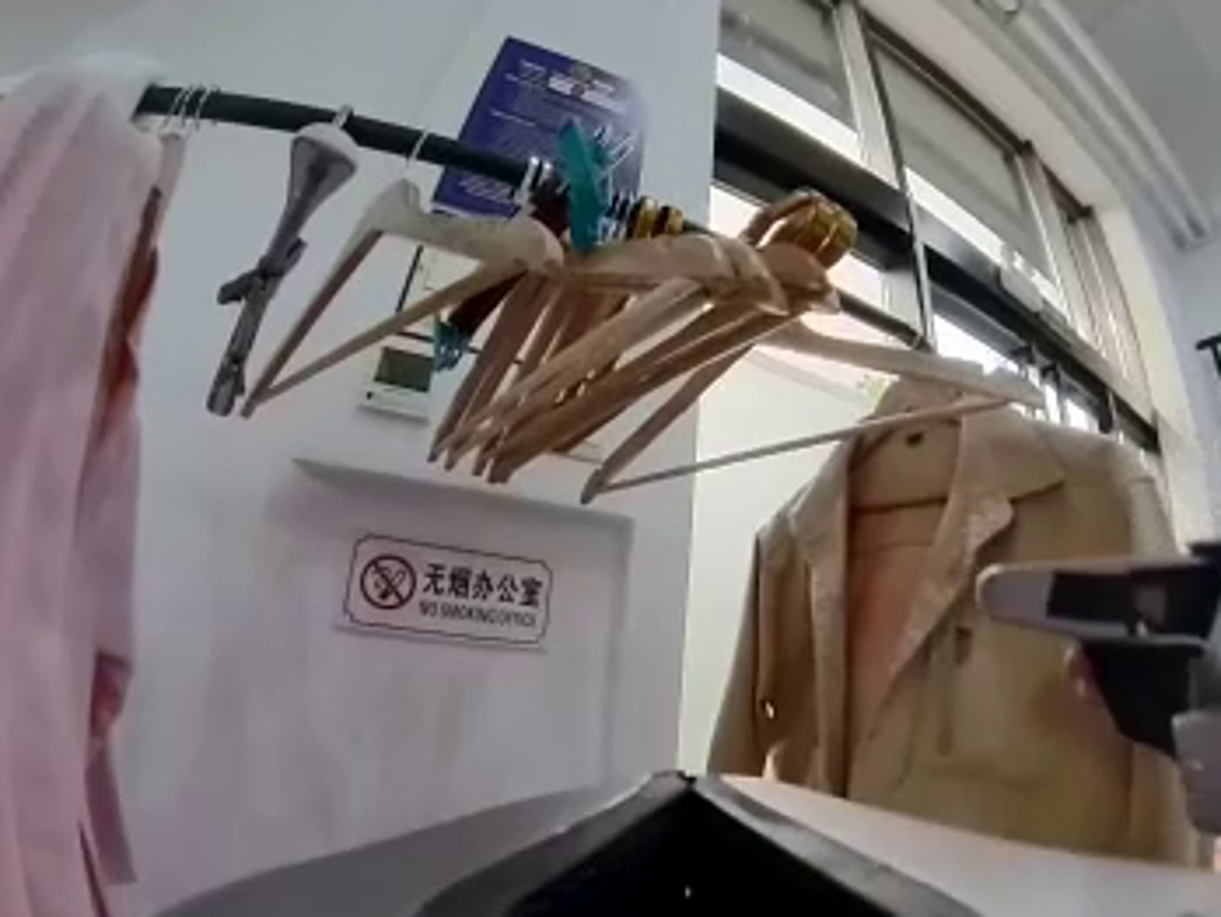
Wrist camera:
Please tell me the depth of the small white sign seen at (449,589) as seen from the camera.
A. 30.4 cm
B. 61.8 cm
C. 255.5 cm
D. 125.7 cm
B. 61.8 cm
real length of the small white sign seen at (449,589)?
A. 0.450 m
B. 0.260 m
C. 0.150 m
B. 0.260 m
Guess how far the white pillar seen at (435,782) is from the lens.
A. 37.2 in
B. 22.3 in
B. 22.3 in
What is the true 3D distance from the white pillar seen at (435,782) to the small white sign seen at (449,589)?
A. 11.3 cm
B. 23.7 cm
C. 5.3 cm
B. 23.7 cm
